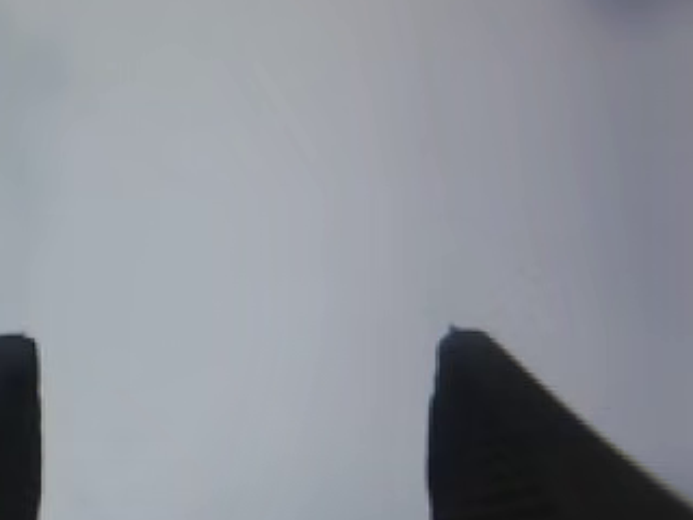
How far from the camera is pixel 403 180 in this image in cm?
36.2

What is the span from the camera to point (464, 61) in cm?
35.9

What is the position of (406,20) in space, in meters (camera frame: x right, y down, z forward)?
(0.021, -0.081, 0.359)

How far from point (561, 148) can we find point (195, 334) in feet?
0.45

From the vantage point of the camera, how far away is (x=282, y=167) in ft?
1.19

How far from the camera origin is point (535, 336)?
36.4 cm

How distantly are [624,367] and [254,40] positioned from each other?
6.34 inches

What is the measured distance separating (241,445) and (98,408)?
0.167 feet

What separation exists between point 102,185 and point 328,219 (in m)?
0.08

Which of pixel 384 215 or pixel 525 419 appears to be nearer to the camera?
pixel 525 419

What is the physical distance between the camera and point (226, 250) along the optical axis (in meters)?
0.37

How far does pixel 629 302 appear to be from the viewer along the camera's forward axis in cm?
36.2

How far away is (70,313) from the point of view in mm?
368

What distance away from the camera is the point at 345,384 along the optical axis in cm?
36.7

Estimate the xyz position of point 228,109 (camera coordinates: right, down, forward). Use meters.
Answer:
(-0.040, -0.051, 0.363)

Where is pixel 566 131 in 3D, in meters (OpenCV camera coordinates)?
(0.072, -0.043, 0.359)

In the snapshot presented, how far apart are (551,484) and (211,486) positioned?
0.957 ft

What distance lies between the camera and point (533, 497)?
92mm

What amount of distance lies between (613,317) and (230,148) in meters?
0.14

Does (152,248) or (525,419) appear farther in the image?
(152,248)
